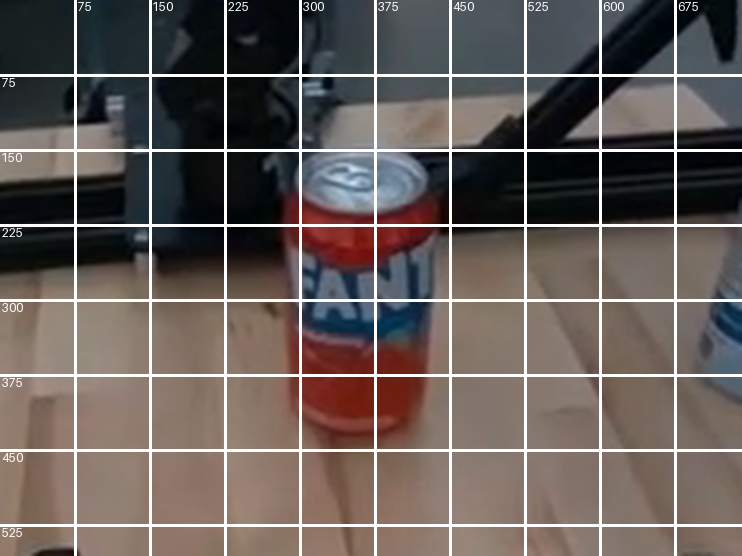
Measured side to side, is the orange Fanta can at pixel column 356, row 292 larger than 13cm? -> No.
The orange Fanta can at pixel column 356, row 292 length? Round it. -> 13cm.
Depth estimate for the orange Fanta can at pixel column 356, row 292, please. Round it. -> 43cm.
